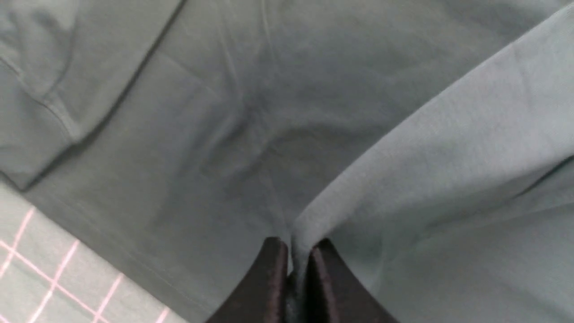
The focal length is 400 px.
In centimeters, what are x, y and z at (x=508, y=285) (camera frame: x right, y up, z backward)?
(12.9, -7.1, -24.0)

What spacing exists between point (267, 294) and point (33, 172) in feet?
0.887

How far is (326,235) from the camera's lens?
0.415 ft

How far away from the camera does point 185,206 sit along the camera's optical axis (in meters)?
0.266

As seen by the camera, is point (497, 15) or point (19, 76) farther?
point (19, 76)

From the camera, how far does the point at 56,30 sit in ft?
0.890

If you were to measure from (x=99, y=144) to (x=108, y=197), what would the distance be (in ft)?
0.119

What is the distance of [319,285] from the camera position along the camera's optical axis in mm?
89

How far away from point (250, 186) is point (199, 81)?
0.075 metres

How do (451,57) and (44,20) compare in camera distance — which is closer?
(451,57)

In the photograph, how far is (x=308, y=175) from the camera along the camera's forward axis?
0.840ft

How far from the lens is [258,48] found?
0.248 metres

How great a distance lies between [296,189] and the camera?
25.8 cm

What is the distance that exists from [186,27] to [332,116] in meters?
0.107

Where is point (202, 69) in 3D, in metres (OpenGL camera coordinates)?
(-0.055, 0.061, -0.257)

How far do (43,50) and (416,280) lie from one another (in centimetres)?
28.6

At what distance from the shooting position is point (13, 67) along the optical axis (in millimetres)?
280

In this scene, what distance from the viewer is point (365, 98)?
0.241 meters

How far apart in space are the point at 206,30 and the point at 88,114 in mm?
99

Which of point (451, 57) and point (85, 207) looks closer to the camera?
point (451, 57)

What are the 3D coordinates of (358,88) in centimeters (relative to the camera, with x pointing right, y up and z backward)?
(4.2, 4.6, -24.1)
